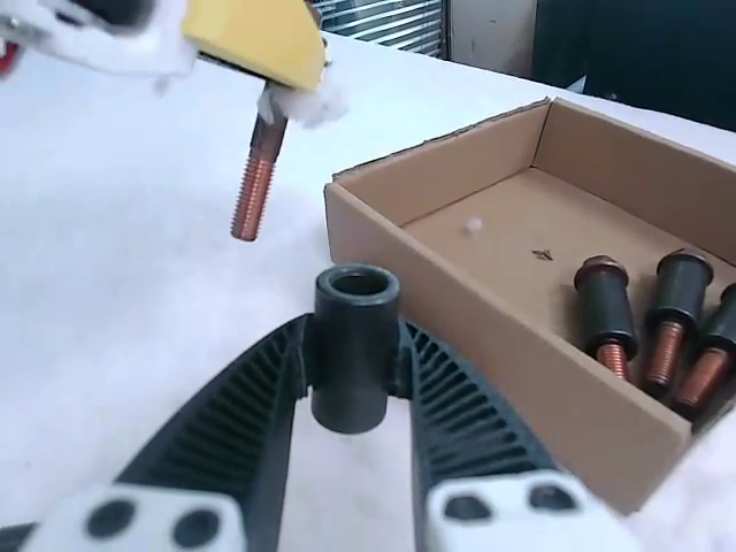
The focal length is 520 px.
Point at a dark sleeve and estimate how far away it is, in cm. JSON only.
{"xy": [357, 361], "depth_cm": 11.5}
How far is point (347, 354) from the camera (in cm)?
11.5
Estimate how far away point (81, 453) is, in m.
0.184
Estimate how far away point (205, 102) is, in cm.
44.5
